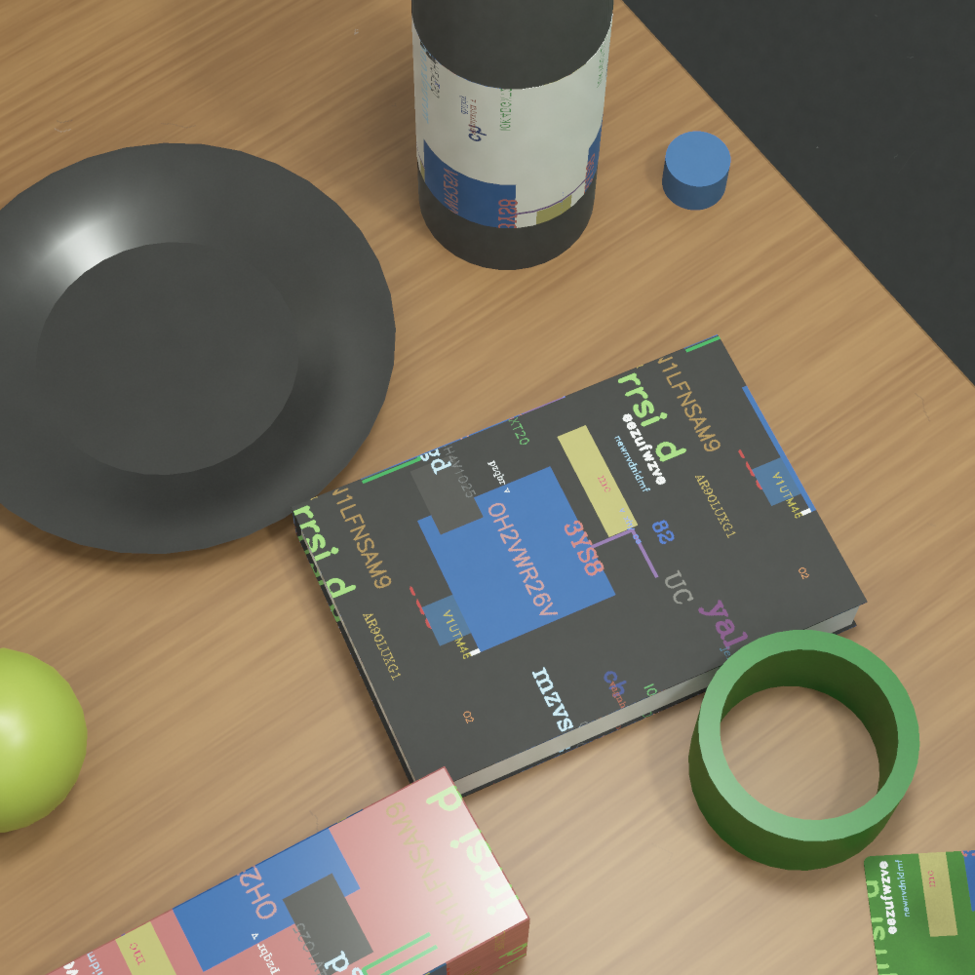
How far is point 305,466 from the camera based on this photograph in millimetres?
1037

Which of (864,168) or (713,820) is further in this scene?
(864,168)

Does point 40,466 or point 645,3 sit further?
point 645,3

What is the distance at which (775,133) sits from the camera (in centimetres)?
220.5

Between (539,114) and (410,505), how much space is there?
0.184 metres

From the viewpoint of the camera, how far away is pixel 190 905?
898mm

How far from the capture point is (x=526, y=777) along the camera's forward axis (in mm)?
992

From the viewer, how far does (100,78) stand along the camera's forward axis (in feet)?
3.750

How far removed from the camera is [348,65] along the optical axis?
1148 mm

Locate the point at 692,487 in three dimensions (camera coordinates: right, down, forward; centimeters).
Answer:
(9.3, 0.0, 101.8)

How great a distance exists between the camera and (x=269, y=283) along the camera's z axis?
3.576 ft

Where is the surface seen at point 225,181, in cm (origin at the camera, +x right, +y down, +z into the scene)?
(-12.9, -15.0, 110.0)

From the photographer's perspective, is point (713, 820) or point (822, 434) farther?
point (822, 434)

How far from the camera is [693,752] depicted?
3.191ft

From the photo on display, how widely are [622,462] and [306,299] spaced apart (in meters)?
0.180

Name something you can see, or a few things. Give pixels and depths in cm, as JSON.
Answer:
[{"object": "book", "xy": [572, 566], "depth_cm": 100.1}]

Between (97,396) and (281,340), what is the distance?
0.091m

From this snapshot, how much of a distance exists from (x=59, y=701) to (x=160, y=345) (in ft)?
0.679
